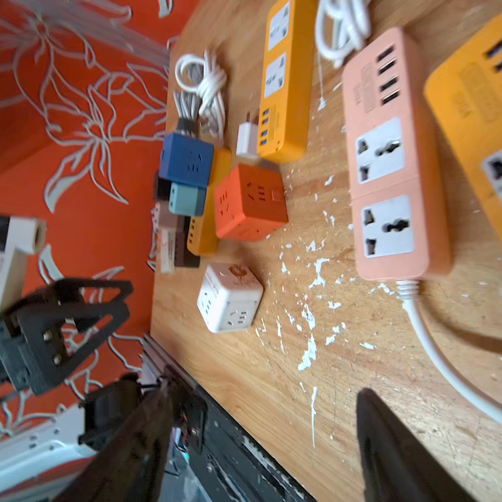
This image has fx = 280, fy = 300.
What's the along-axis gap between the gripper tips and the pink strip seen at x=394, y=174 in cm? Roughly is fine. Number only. 12
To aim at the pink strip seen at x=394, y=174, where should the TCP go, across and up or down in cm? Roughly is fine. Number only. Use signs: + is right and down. [8, -5]
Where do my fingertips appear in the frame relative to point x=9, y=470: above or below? above
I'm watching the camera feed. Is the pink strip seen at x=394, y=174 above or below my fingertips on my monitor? above
